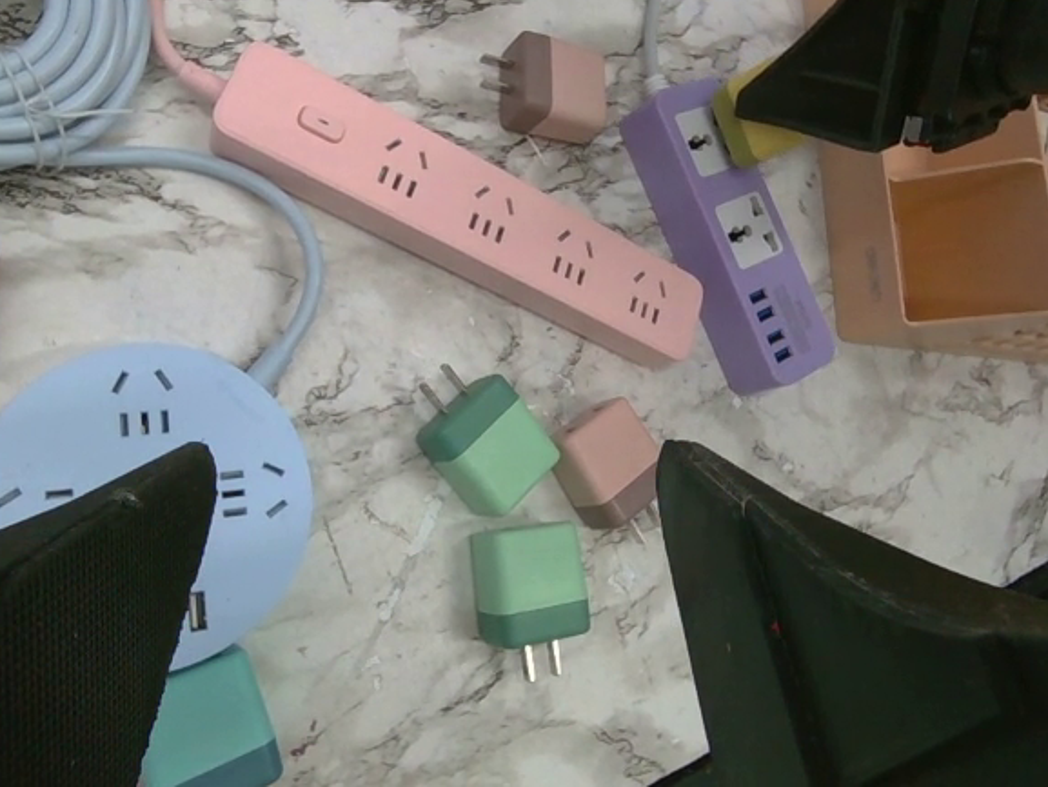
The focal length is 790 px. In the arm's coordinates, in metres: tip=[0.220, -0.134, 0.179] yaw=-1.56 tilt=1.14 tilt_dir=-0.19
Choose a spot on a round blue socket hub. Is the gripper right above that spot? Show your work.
Round blue socket hub: at (137, 400)
Where the gripper would land: (285, 497)
Offset right in the image: about -0.052 m
Offset up in the image: about 0.032 m
Image right, in the arm's axes = (cos(yaw), sin(yaw)) = (cos(-1.56), sin(-1.56)) = (0.011, -1.000)
Image up, in the arm's axes = (-sin(yaw), cos(yaw)) = (1.000, 0.011)
Move = offset right * image right + offset up * image up = -0.052 * (0.011, -1.000) + 0.032 * (1.000, 0.011) = (0.031, 0.052) m
Target = tip + move = (0.220, -0.134) + (0.031, 0.052) = (0.251, -0.082) m
Length of the move = sqrt(0.031^2 + 0.052^2) = 0.061 m
Lined up (within 0.02 m)? 0.061 >= 0.02, so no
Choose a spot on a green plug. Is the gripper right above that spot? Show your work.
Green plug: at (527, 567)
Where the gripper would land: (285, 497)
Offset right in the image: about 0.097 m
Offset up in the image: about -0.025 m
Image right, in the arm's axes = (cos(yaw), sin(yaw)) = (cos(-1.56), sin(-1.56)) = (0.011, -1.000)
Image up, in the arm's axes = (-sin(yaw), cos(yaw)) = (1.000, 0.011)
Move = offset right * image right + offset up * image up = 0.097 * (0.011, -1.000) + (-0.025) * (1.000, 0.011) = (-0.024, -0.097) m
Target = tip + move = (0.220, -0.134) + (-0.024, -0.097) = (0.196, -0.231) m
Length of the move = sqrt((-0.024)^2 + (-0.097)^2) = 0.100 m
Lined up (within 0.02 m)? 0.100 >= 0.02, so no
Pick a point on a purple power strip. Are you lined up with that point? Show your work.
Purple power strip: at (720, 222)
Where the gripper would land: (285, 497)
Offset right in the image: about 0.203 m
Offset up in the image: about 0.136 m
Image right, in the arm's axes = (cos(yaw), sin(yaw)) = (cos(-1.56), sin(-1.56)) = (0.011, -1.000)
Image up, in the arm's axes = (-sin(yaw), cos(yaw)) = (1.000, 0.011)
Move = offset right * image right + offset up * image up = 0.203 * (0.011, -1.000) + 0.136 * (1.000, 0.011) = (0.138, -0.202) m
Target = tip + move = (0.220, -0.134) + (0.138, -0.202) = (0.358, -0.336) m
Length of the move = sqrt(0.138^2 + (-0.202)^2) = 0.245 m
Lined up (within 0.02 m)? 0.245 >= 0.02, so no
